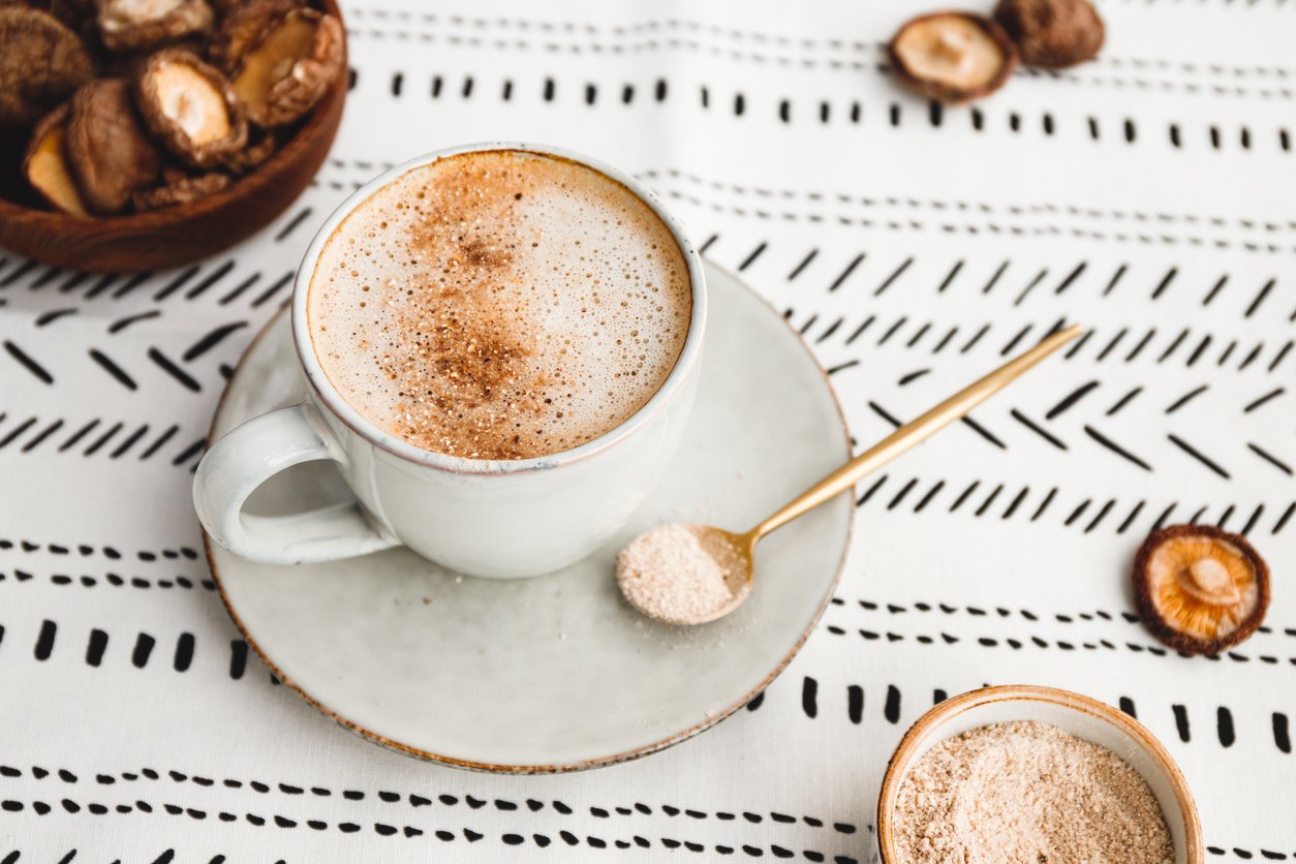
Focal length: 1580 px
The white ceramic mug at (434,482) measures 8.9 centimetres across.
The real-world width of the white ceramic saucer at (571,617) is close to 13.9 centimetres.
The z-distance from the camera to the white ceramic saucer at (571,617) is 37.4 centimetres.
